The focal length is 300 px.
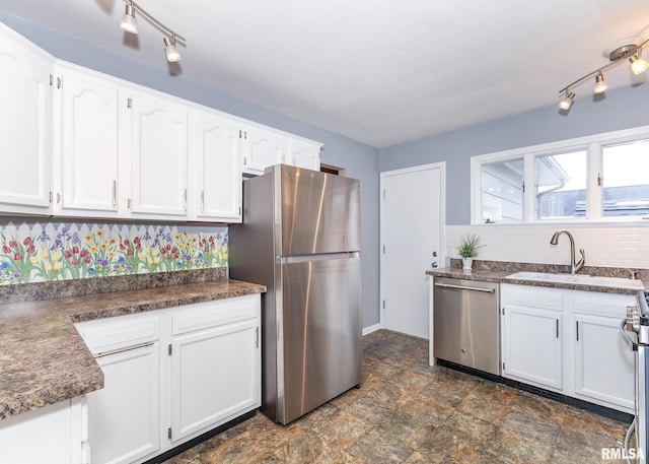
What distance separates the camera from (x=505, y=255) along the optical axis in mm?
3084

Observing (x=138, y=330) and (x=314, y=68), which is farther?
(x=314, y=68)

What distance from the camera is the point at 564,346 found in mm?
2291

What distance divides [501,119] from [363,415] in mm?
3090

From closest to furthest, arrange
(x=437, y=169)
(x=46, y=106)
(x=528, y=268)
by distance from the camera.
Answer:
(x=46, y=106) → (x=528, y=268) → (x=437, y=169)

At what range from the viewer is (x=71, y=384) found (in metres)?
0.75

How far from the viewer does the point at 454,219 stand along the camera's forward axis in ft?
11.5

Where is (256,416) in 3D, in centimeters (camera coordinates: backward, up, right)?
(-217, -132, -49)

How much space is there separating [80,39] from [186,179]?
104cm

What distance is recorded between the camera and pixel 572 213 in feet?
9.19

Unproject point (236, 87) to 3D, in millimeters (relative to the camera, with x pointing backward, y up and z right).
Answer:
(-2486, 1182, -720)

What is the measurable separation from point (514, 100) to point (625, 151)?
3.30ft

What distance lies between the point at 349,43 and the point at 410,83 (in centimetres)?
73

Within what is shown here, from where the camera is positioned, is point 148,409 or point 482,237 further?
point 482,237

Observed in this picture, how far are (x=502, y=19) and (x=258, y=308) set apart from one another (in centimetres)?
231

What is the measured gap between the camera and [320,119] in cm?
319

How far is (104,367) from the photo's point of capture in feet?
4.99

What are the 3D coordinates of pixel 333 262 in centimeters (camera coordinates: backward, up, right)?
(-233, -23, 7)

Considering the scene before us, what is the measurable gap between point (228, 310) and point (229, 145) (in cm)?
119

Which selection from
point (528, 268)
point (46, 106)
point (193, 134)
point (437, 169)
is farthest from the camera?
point (437, 169)

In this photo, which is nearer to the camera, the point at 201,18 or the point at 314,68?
the point at 201,18

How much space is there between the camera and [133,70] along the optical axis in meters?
2.10

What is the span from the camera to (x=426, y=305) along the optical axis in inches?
145
